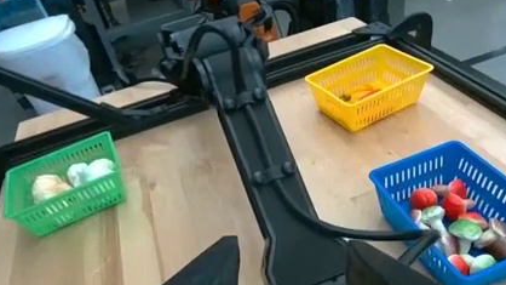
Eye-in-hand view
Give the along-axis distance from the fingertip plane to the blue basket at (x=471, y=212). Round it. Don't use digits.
eleven inches
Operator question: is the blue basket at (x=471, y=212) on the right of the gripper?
yes
